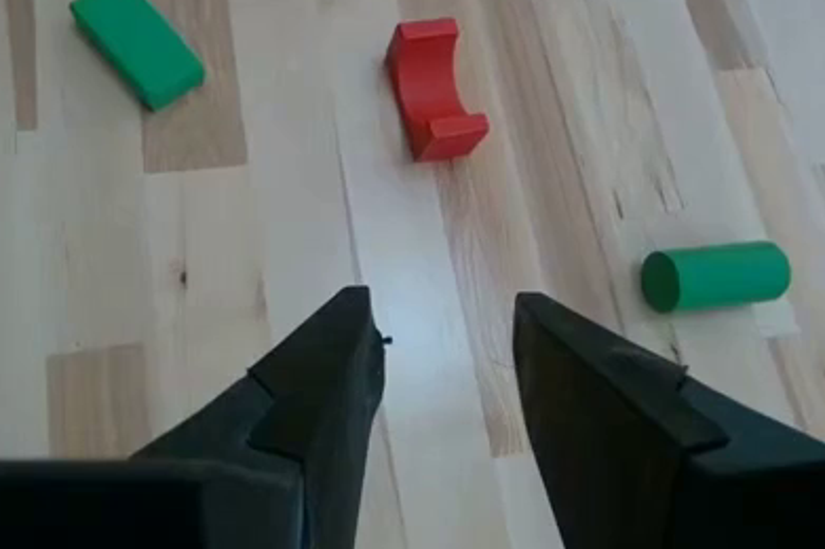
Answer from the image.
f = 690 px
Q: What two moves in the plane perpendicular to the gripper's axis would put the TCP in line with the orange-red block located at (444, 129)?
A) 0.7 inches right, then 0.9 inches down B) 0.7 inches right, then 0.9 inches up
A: A) 0.7 inches right, then 0.9 inches down
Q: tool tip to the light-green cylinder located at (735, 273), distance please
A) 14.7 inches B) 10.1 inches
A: B) 10.1 inches
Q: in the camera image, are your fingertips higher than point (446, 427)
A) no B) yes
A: B) yes
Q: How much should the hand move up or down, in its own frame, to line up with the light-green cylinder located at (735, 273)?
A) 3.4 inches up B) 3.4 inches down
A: B) 3.4 inches down
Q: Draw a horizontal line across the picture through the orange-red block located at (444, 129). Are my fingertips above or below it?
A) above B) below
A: B) below
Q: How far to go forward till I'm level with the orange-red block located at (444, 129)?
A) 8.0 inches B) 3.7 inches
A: A) 8.0 inches
